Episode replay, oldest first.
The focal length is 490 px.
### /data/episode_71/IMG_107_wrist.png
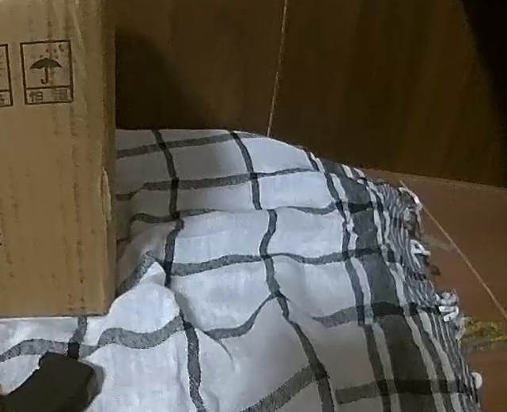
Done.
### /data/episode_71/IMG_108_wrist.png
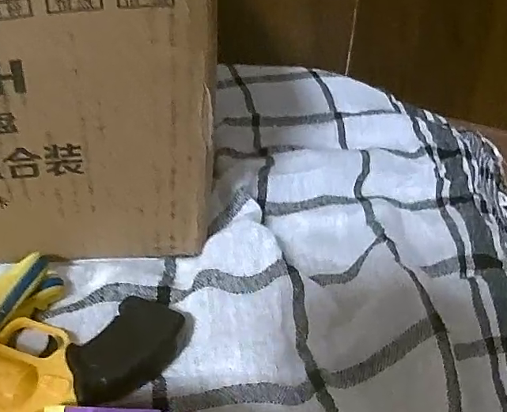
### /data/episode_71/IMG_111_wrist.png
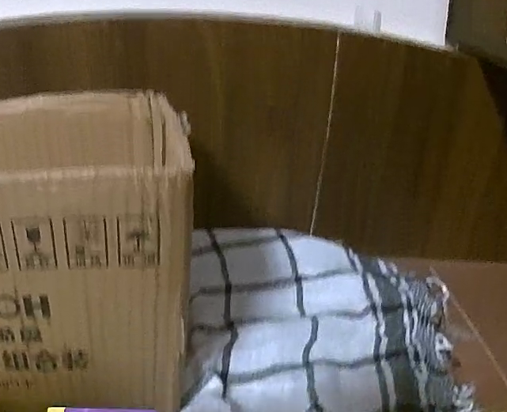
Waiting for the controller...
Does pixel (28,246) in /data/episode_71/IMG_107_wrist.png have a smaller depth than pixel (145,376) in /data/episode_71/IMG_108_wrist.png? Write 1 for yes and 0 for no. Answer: 0
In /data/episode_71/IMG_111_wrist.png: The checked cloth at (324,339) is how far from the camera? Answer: 13.0 inches
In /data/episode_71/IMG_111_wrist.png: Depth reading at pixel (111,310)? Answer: 8.2 inches
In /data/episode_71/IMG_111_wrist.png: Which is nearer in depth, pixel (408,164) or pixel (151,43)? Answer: pixel (151,43)
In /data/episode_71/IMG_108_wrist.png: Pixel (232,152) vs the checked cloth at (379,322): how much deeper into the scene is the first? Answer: 3.2 inches
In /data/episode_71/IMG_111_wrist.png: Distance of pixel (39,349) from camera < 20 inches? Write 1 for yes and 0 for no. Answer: 1
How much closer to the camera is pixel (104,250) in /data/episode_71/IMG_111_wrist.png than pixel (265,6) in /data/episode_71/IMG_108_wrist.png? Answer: 5.9 inches
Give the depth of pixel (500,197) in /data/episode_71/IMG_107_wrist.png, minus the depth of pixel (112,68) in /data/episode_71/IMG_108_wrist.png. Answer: 13.9 inches
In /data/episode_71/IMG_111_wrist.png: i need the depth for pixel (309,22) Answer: 15.3 inches
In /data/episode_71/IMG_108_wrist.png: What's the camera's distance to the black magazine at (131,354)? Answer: 6.2 inches
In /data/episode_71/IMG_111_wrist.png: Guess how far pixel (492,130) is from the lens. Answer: 17.7 inches
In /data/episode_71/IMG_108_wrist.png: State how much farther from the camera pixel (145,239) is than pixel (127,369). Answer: 1.8 inches
